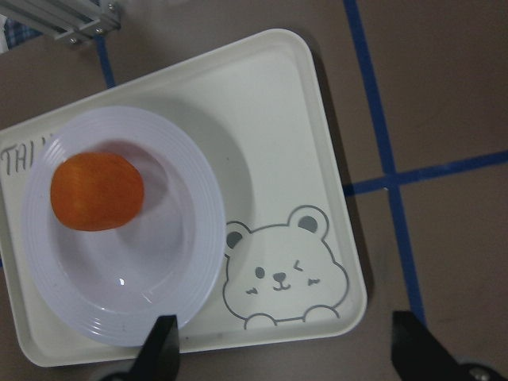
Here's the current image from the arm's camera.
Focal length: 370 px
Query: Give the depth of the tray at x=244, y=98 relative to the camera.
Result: around 331 mm
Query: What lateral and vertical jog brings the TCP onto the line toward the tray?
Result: left by 23 mm and up by 120 mm
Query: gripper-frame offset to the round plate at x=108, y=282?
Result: left by 165 mm, down by 61 mm and forward by 215 mm
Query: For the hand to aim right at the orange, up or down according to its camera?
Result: up
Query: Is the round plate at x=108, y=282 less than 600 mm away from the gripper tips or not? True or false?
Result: true
